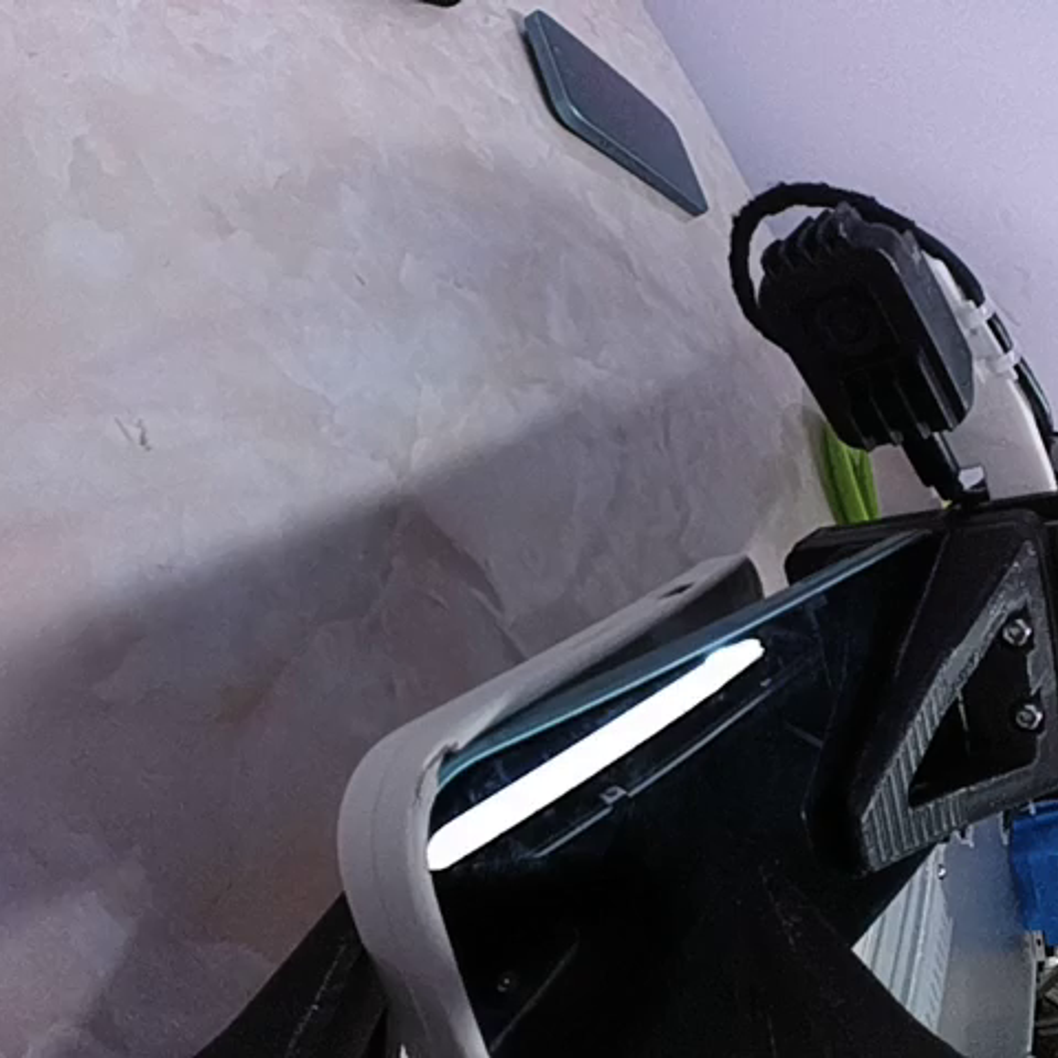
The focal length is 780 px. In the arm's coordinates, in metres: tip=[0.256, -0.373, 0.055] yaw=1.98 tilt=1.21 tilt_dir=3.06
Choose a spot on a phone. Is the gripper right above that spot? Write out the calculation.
Phone: at (596, 104)
Going straight down, the gripper lands at: (567, 915)
Error right in the image ≈ 0.069 m
Error up in the image ≈ 0.317 m
Image right, in the arm's axes = (cos(yaw), sin(yaw)) = (cos(1.98), sin(1.98)) = (-0.398, 0.917)
Image up, in the arm's axes = (-sin(yaw), cos(yaw)) = (-0.917, -0.398)
Move = error right × image right + error up × image up = 0.069 × (-0.398, 0.917) + 0.317 × (-0.917, -0.398) = (-0.318, -0.063) m
New position = tip + move = (0.256, -0.373) + (-0.318, -0.063) = (-0.062, -0.436) m
Length of the move = √((-0.318)² + (-0.063)²) = 0.324 m
Lined up (within 0.02 m)? 0.324 ≥ 0.02, so no
